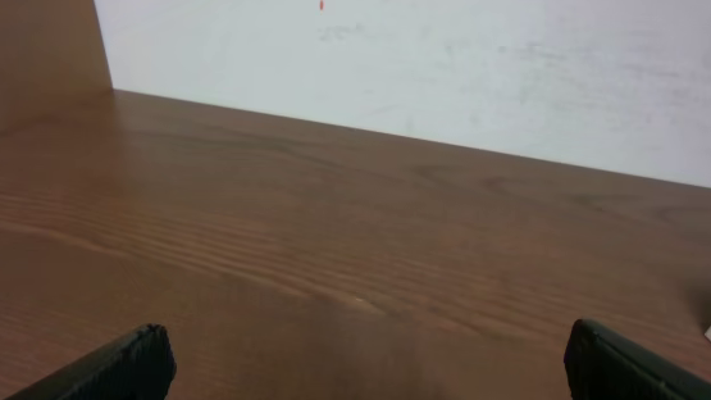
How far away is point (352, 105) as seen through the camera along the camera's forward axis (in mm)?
625

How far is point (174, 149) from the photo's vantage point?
53.4 centimetres

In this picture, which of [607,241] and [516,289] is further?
[607,241]

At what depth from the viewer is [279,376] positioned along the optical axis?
0.274 meters

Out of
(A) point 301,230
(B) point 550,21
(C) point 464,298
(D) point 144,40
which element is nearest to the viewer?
(C) point 464,298

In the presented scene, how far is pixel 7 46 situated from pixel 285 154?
1.234 feet

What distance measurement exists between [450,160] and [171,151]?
1.204 feet

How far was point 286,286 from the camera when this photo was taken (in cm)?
34.2

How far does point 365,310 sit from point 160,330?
0.248 meters

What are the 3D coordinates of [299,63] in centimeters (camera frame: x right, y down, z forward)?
(-8.3, -20.0, 60.9)

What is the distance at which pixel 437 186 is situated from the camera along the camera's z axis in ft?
1.669

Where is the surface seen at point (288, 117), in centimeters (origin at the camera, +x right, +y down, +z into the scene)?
(-10.5, -13.0, 65.5)

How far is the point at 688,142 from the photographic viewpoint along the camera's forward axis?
54.6 cm

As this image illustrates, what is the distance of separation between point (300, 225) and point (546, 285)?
23.7 centimetres

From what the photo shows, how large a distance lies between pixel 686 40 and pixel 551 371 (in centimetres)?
45.0

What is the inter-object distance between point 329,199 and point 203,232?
138 mm

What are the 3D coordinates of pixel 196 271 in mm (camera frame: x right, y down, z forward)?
(-133, 60, 350)

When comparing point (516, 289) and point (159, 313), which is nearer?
point (159, 313)

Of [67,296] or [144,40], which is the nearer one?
[67,296]

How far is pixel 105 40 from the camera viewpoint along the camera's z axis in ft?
2.161

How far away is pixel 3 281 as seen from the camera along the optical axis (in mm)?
322

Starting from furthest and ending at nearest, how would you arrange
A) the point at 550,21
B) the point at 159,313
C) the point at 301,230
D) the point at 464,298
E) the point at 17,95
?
the point at 17,95 > the point at 550,21 > the point at 301,230 > the point at 464,298 > the point at 159,313

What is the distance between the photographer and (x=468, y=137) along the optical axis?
0.609 meters
